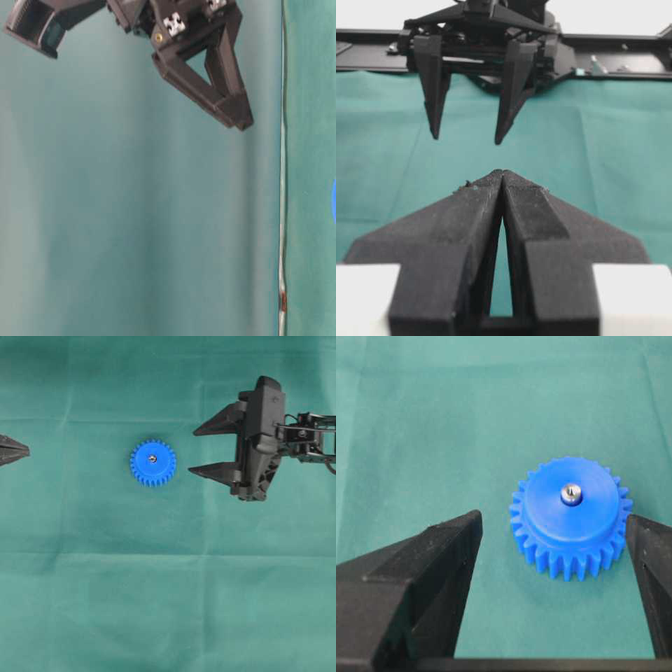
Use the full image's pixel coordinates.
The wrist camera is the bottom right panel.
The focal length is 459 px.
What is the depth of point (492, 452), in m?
0.347
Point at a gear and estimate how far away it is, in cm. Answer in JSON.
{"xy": [569, 527], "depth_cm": 27.0}
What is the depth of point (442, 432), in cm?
35.6
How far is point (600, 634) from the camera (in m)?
0.284
